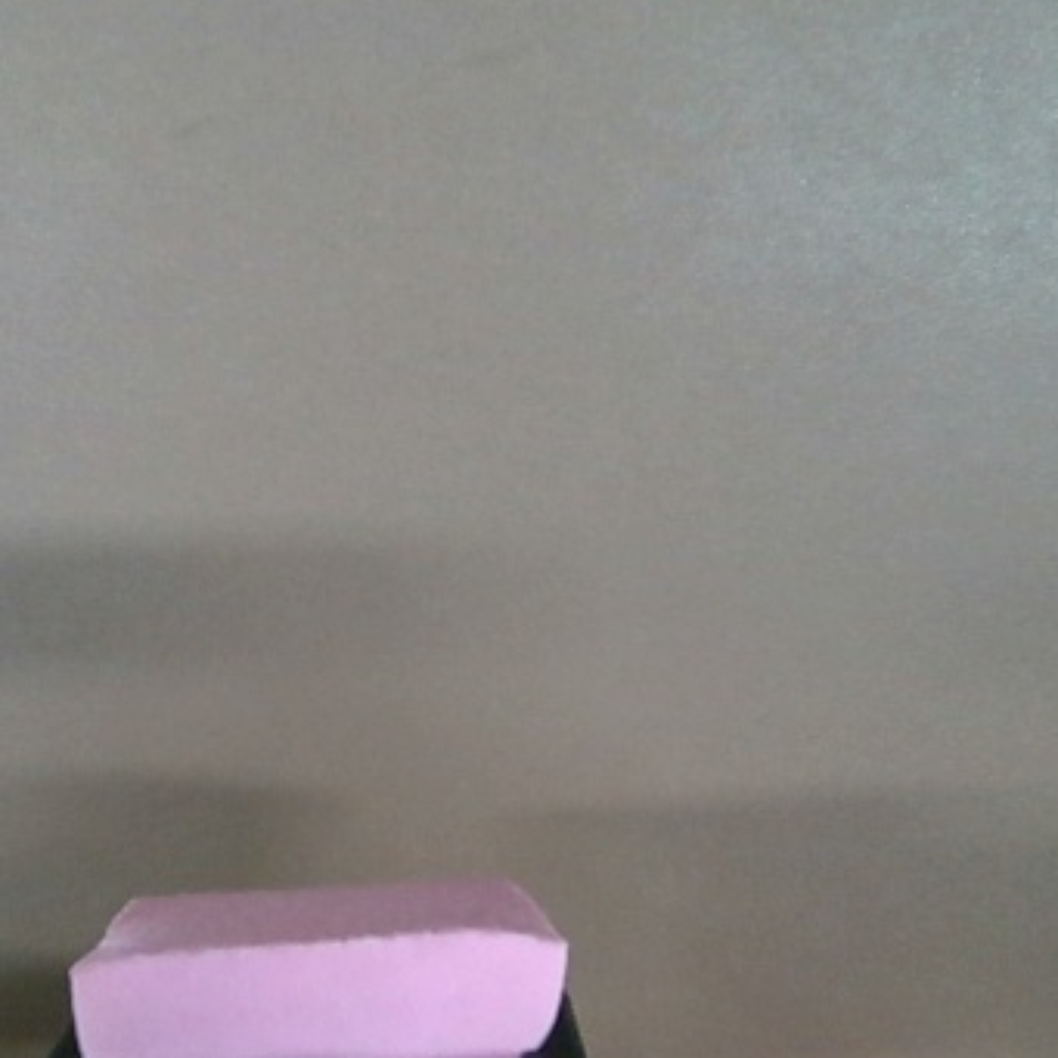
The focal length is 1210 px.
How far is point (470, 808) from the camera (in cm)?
28.4
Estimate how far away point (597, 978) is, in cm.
28.9
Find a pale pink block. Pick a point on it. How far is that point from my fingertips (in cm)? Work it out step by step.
Where the fingertips would meet: at (325, 1044), depth ≈ 16.4 cm
Pale pink block: at (435, 972), depth ≈ 13.3 cm
Forward = object depth − fingertip depth = 13.3 − 16.4 = -3.1 cm
Right of the fingertips ≈ 1.4 cm
Down from the fingertips ≈ -1.9 cm
Distance = √(forward² + right² + down²) = √((-3.1)² + 1.4² + (-1.9)²) = 3.9 cm
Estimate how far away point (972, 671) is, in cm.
26.6
